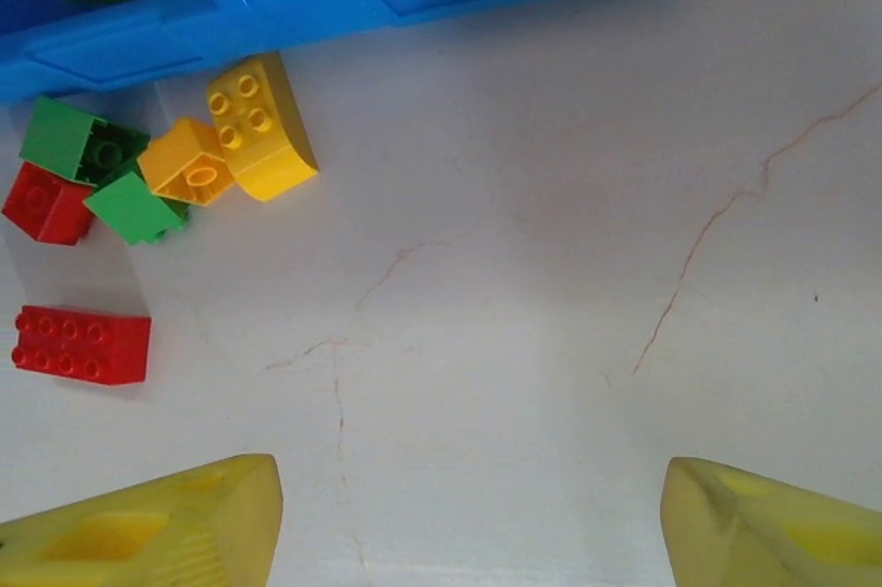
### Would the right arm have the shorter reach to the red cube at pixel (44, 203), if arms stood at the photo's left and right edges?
No

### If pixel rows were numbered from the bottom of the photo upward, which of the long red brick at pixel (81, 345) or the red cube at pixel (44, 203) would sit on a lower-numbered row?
The long red brick

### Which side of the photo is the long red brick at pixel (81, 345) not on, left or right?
Right

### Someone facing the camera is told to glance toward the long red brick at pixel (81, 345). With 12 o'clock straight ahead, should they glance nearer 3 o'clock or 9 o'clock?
3 o'clock

